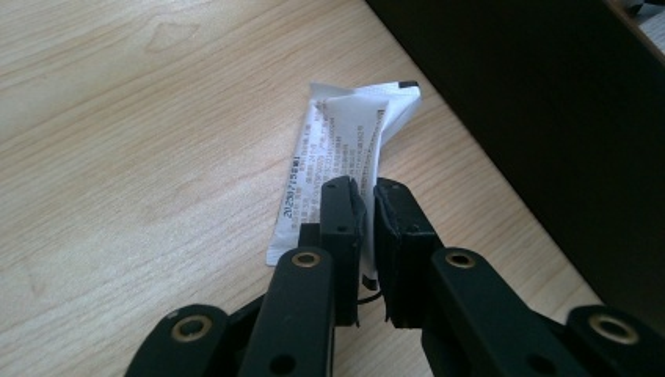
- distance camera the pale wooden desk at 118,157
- It's about 4.4 inches away.
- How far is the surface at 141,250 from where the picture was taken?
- Its depth is about 4.2 inches.
